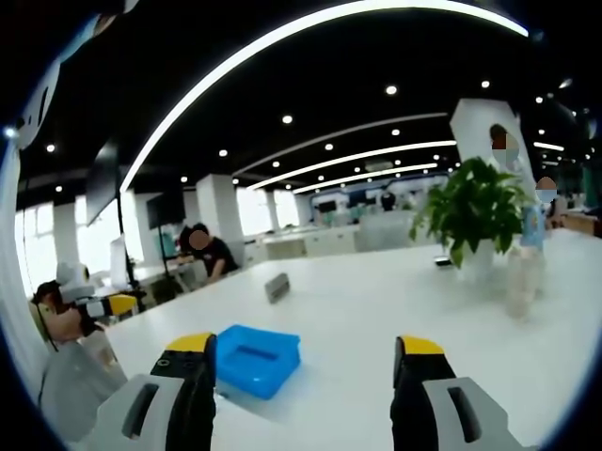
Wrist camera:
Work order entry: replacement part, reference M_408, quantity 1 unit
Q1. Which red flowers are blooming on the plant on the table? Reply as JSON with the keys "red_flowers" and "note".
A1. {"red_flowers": null, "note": "No red flowers are visible on the plant; it shows green leaves."}

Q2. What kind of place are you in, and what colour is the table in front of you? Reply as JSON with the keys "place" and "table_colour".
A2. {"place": "open indoor office or workspace", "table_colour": "white"}

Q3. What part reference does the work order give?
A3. M_408

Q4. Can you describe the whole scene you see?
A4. I see a white table with a blue plastic container, a small grey object and a leafy green plant on it, with my two gripper fingers at the bottom of the view. Around it is a large room with a dark ceiling, curved strip lights and bright windows. A few people are in the background, including one in dark clothing leaning over on the left.

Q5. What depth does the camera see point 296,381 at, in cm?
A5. 26.0 cm

